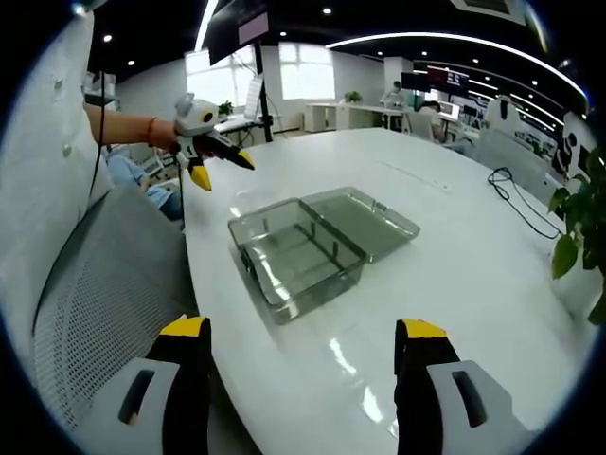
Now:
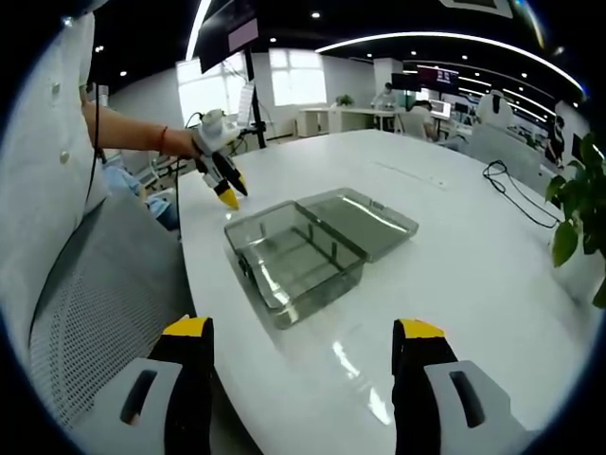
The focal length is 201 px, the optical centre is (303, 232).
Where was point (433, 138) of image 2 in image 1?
[440, 140]
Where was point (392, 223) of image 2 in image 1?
[394, 224]
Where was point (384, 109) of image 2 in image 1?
[393, 108]
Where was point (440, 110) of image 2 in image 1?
[449, 112]
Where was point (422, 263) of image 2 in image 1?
[422, 267]
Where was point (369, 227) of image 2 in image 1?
[371, 227]
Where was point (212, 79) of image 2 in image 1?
[221, 70]
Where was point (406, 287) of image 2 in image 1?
[404, 290]
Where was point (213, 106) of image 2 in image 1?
[221, 98]
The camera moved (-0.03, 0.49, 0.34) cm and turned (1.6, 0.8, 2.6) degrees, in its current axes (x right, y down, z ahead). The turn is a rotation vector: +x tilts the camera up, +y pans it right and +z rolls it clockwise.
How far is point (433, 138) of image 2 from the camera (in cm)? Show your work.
Match in image 1: (440, 140)
Lens distortion: too large to triangulate
Depth by eye ≈ 171.8 cm
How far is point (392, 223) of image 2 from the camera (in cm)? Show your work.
Match in image 1: (394, 224)
Lens distortion: too large to triangulate
Depth by eye ≈ 28.6 cm
